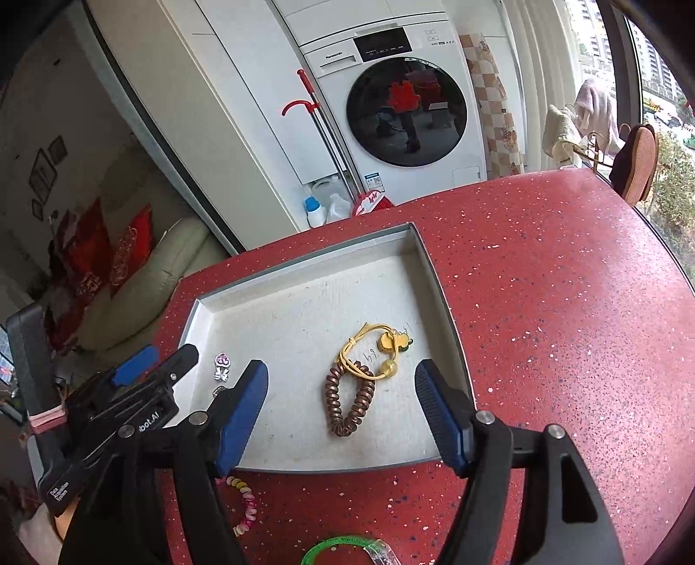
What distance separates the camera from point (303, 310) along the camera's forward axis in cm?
28.5

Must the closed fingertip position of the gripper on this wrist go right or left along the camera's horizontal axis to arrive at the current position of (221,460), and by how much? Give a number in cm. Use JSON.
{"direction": "left", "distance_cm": 3.5}

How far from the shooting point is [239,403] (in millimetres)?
84

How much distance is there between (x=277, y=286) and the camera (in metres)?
0.315

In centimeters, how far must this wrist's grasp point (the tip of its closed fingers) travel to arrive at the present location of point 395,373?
8.3

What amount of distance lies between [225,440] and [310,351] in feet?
0.587

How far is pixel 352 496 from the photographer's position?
0.503 feet

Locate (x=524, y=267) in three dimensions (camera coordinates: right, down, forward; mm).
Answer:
(177, -29, 211)

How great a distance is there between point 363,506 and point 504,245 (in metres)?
0.269

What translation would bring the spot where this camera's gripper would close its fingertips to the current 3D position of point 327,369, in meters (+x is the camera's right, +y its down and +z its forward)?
(-0.013, 0.026, 0.098)

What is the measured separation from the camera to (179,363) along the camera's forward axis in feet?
0.556

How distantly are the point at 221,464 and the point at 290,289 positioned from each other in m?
0.261

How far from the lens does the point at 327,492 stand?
161mm

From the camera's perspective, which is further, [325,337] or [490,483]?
[325,337]

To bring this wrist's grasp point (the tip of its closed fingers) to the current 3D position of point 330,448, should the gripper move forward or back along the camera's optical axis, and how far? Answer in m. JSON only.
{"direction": "forward", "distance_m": 0.052}

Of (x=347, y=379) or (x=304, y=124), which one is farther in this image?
(x=304, y=124)

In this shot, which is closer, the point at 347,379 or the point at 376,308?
the point at 347,379

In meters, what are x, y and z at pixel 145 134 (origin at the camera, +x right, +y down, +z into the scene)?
(-0.725, -0.602, 0.653)

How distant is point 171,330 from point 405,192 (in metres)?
1.115

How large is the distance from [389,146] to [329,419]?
1098 mm

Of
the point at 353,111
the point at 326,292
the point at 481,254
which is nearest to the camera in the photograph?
the point at 481,254

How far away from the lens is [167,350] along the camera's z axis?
356 mm

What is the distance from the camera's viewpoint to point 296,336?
0.265 meters

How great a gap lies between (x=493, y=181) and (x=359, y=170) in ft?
2.900

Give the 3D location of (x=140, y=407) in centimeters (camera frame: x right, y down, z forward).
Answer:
(-12.0, 6.6, 11.6)

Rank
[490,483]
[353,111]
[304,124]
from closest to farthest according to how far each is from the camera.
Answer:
[490,483] < [353,111] < [304,124]

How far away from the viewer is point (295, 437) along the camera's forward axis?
197mm
